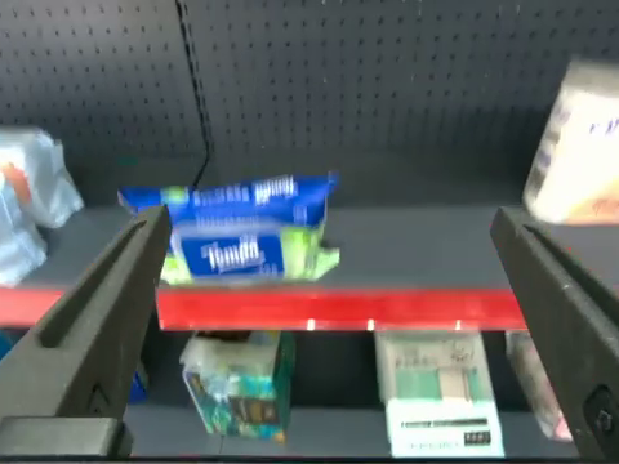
Please report the distance between the lens and point (38, 257).
Answer: 48.6 centimeters
which one is more distant point (36, 26) or the blue wipes pack at (245, 232)
Answer: point (36, 26)
Give me the depth of point (147, 98).
Answer: 65.5 centimeters
Is point (246, 268) at less than 30 centimeters from the camera? Yes or no?
Answer: no
